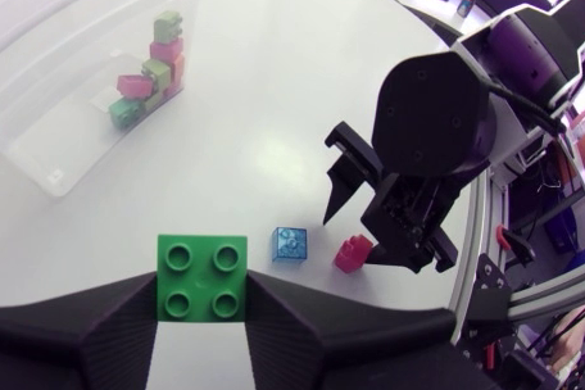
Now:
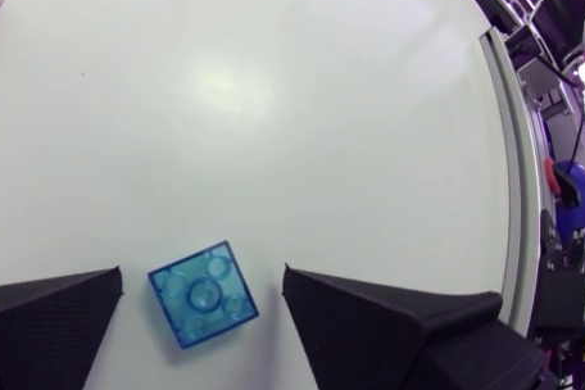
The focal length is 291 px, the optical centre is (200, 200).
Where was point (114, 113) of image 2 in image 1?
[254, 172]
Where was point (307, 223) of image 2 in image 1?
[325, 230]
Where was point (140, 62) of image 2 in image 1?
[265, 152]
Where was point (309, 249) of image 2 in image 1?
[325, 241]
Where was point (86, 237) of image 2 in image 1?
[238, 218]
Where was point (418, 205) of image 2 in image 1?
hidden
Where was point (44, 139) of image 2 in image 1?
[222, 175]
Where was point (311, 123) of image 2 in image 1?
hidden
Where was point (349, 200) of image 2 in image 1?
[345, 225]
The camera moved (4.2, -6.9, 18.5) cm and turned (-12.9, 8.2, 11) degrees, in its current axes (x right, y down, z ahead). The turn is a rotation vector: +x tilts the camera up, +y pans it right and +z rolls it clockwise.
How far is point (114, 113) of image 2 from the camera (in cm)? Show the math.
In image 1: (254, 172)
Lens distortion: small
Without the rotation = (254, 172) rotated by (12.9, -8.2, -11) degrees = (201, 98)
Parallax in x = 201 - 114 = 87 px
Pixels from centre = 201 - 200 = 1 px
Depth = (focal length * move right - pixels from centre * move ahead) / parallax = (291 * 4.2 - 1 * 18.5) / 87 = (1222.2 - 18.5) / 87 = 1203.7 / 87 = 13.8 cm
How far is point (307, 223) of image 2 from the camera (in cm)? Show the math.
In image 1: (325, 230)
Lens distortion: too large to triangulate
Estimated depth ~ 12.8 cm
